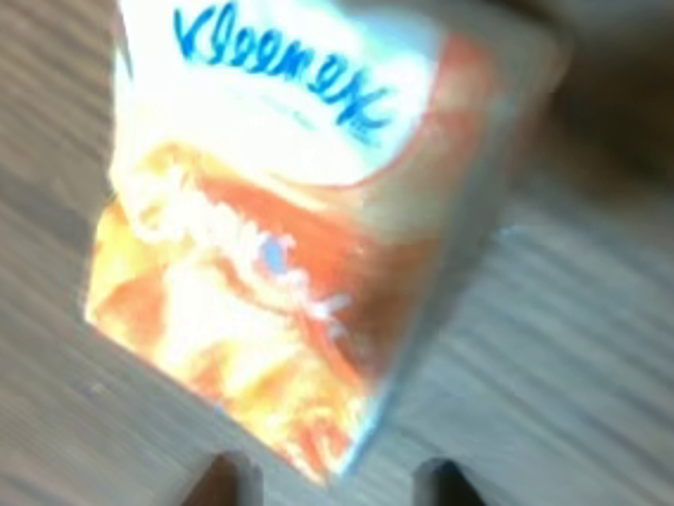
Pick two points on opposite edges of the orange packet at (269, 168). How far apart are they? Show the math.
Physical span: about 4.8 cm
Endpoints: (115, 87), (445, 260)
Span in pixels = sqrt((445 - 115)^2 + (260 - 87)^2) = 373 px
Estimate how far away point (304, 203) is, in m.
0.093
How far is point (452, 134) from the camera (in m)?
0.084
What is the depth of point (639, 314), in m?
0.115
